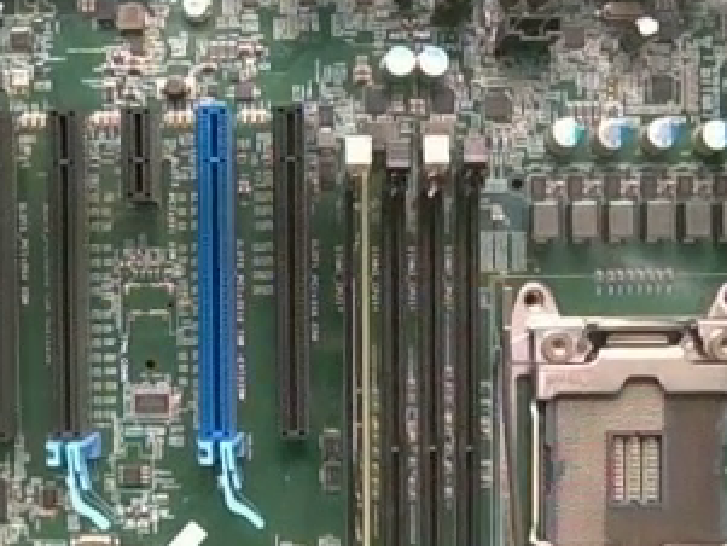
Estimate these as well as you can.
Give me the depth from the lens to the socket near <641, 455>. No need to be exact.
Approx. 27 centimeters.
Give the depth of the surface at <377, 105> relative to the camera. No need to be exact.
Approx. 27 centimeters.
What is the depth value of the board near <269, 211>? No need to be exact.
Approx. 27 centimeters.
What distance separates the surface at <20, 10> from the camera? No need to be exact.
Approx. 27 centimeters.
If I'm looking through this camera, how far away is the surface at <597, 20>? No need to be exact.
Approx. 27 centimeters.
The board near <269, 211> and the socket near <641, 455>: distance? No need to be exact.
Approx. 12 centimeters.
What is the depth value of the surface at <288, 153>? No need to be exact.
Approx. 26 centimeters.
